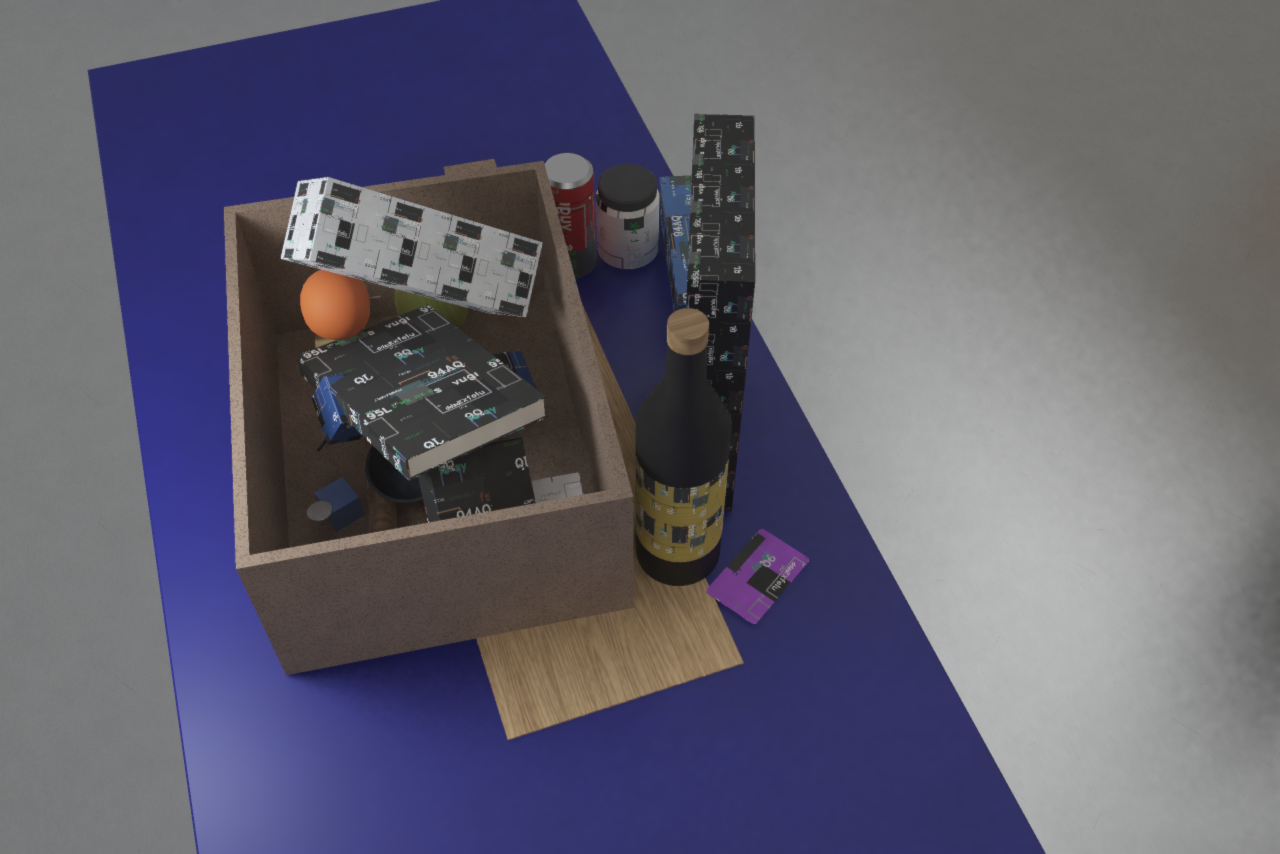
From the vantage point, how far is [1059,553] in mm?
2233

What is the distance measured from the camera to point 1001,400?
2.444 meters

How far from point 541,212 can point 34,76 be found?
235.3cm

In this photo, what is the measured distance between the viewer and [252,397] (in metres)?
1.094

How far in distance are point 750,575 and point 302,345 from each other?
518 millimetres

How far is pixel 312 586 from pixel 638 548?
0.951 ft

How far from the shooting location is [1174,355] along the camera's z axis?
2515 millimetres

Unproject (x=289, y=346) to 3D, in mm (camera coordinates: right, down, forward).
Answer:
(-356, -82, 1301)

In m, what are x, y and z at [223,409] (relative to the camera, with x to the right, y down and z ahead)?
(-0.409, -0.017, 1.258)

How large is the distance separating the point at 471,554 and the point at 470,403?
138 mm

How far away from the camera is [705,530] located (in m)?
1.073

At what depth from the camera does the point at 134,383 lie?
127.8 centimetres

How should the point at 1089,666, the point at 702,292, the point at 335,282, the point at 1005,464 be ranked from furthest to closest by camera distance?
the point at 1005,464
the point at 1089,666
the point at 335,282
the point at 702,292

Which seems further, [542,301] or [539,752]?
[542,301]

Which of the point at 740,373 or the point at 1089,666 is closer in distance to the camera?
the point at 740,373

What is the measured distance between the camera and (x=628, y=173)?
1.324 m

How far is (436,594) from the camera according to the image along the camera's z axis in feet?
3.386
